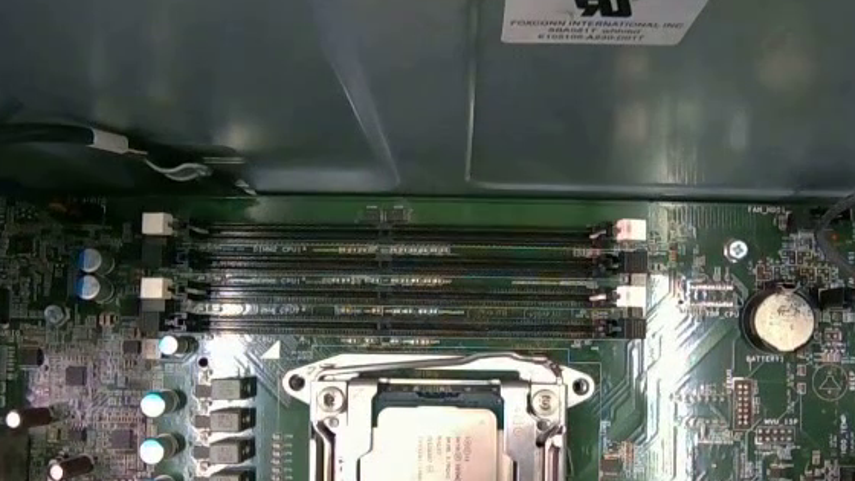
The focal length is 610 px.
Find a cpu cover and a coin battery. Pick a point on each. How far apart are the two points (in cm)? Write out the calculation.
Cpu cover: at (330, 471), depth ≈ 19.6 cm
Coin battery: at (780, 318), depth ≈ 19.7 cm
Difference in the image plane ≈ 15.5 cm
Depth difference = 19.7 - 19.6 = 0.1 cm
Total distance = sqrt(difference in the image plane^2 + depth difference^2) = sqrt(15.5^2 + 0.1^2) = 15.5 cm
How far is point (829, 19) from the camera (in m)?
0.093
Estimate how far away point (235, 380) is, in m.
0.195
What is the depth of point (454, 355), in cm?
19.9
